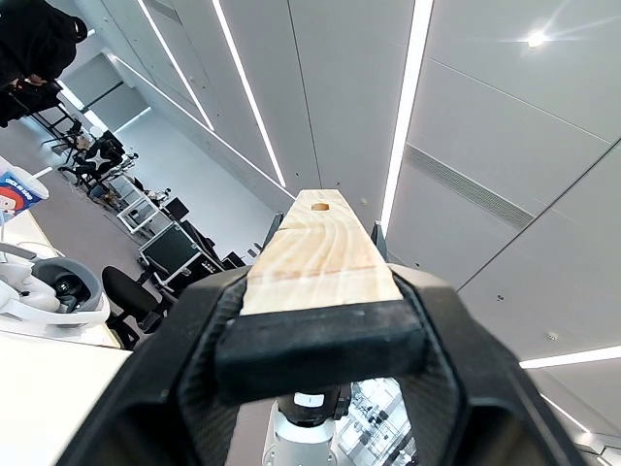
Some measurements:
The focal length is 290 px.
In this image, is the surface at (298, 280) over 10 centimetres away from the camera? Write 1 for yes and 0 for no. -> 0
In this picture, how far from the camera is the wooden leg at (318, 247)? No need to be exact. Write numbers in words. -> Nine centimetres
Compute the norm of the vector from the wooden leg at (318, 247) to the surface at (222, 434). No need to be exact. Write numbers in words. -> Five centimetres
